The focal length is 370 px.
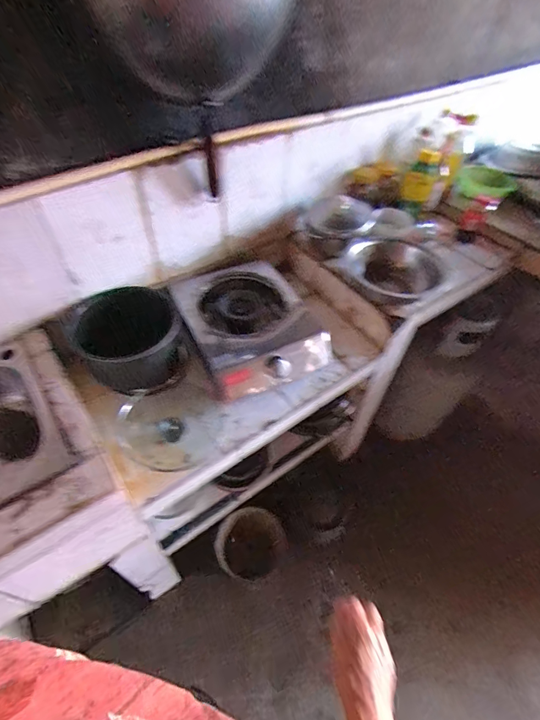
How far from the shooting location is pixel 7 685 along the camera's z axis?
228 mm

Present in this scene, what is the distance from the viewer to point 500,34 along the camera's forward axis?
1.102 meters

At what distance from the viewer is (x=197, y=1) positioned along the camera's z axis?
0.507m

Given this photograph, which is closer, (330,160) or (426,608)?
(330,160)

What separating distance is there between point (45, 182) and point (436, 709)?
1.626 meters

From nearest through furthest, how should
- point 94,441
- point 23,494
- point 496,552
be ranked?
point 23,494 → point 94,441 → point 496,552

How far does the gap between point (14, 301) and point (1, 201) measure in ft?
0.719

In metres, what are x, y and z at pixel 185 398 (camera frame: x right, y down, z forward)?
(-0.193, 0.089, 0.852)

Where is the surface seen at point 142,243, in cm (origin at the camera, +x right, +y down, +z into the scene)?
(-29.6, -27.0, 86.7)

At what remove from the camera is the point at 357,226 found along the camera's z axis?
3.236ft

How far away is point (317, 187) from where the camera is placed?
1045 millimetres

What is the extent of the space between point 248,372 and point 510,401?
1.053 meters

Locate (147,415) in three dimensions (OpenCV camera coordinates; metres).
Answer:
(-0.273, 0.124, 0.828)

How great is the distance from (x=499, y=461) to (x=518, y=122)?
132.2 cm

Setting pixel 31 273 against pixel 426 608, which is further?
pixel 426 608

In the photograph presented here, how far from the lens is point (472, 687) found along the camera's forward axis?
3.587 ft

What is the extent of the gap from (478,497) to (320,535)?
1.987ft

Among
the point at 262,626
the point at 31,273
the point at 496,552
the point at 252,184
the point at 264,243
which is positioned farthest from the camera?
the point at 496,552

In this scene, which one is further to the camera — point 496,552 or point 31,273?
point 496,552

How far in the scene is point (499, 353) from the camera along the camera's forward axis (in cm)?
127.5

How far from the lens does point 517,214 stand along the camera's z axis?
4.010 feet

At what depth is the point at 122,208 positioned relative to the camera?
2.557 ft

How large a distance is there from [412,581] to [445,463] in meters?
0.438
